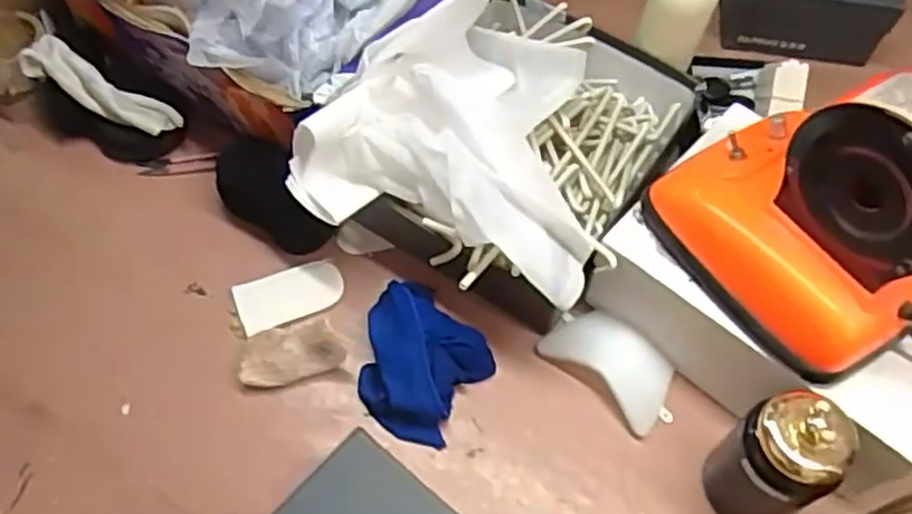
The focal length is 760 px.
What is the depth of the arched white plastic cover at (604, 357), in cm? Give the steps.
Edge pixels: (551, 330), (658, 421)
Physical size ≈ 13.0 cm
Apparent size = sqrt((658 - 551)^2 + (421 - 330)^2) = 140 px
Depth = focal length * physical size / apparent size = 760 * 13.0 / 140 = 70.6 cm
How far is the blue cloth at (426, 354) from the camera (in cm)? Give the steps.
Edge pixels: (451, 316), (378, 423)
Physical size ≈ 11.9 cm
Apparent size = sqrt((451 - 378)^2 + (423 - 316)^2) = 130 px
Depth = focal length * physical size / apparent size = 760 * 11.9 / 130 = 69.6 cm
